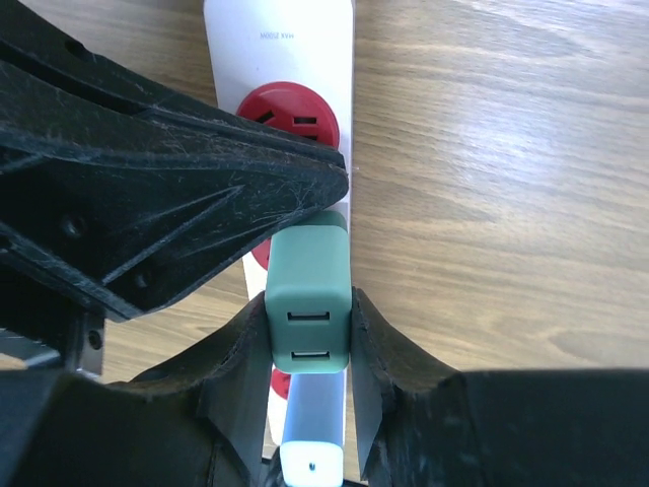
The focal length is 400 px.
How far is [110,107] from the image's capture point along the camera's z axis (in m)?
0.096

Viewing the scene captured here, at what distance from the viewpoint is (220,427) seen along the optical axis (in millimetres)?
71

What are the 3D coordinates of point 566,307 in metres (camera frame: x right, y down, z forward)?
(0.124, 0.032, 0.205)

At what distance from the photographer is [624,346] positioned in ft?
0.700

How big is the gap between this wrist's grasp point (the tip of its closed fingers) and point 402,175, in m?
0.069

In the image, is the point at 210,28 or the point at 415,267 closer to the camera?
the point at 210,28

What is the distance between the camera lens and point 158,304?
0.129 meters

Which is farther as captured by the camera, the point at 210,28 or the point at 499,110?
the point at 499,110

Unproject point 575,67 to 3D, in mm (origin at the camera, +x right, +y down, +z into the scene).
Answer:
(87, -62, 138)

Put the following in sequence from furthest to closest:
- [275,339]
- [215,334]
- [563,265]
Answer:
[563,265]
[275,339]
[215,334]

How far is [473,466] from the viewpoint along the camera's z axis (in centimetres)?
3.0

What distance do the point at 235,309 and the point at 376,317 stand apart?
162 mm

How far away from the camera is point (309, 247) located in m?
0.129

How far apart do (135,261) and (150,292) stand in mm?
17

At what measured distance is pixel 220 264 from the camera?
0.132 meters

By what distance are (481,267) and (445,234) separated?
27mm

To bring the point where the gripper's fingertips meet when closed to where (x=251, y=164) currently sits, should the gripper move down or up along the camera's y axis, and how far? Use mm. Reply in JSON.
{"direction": "up", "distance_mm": 42}

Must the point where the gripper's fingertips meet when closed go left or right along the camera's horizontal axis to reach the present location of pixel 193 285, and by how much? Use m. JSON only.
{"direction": "left", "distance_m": 0.038}

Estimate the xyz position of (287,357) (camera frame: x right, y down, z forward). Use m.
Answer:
(-0.013, 0.036, 0.129)

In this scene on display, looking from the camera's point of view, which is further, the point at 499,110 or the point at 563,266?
the point at 563,266

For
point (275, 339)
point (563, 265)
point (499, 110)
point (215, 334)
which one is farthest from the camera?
point (563, 265)

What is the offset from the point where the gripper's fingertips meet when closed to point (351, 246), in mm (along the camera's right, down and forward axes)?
(18, -20, 57)

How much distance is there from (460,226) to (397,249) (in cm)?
3.3

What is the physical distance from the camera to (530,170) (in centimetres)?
16.4

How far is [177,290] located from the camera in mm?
130

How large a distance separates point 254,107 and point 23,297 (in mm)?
84

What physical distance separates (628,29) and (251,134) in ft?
0.413
